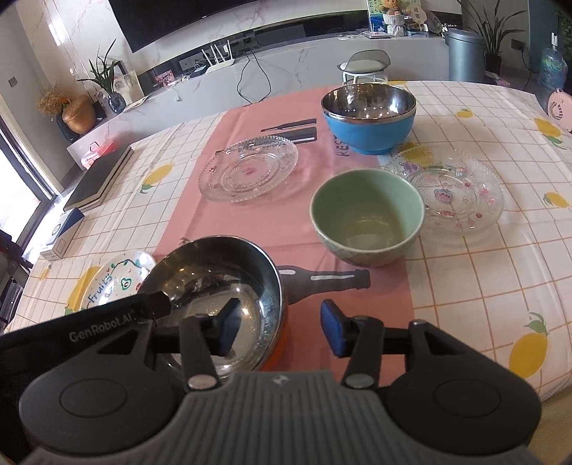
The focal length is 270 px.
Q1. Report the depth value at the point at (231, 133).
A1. The point at (231, 133) sits about 47.3 centimetres away.

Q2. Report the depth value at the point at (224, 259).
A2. The point at (224, 259) sits about 18.9 centimetres away.

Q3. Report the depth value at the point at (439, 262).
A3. The point at (439, 262) sits about 21.6 centimetres away.

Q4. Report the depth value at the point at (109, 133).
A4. The point at (109, 133) sits about 167.7 centimetres away.

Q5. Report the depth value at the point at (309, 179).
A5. The point at (309, 179) sits about 33.0 centimetres away.

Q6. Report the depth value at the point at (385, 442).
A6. The point at (385, 442) sits about 3.6 centimetres away.

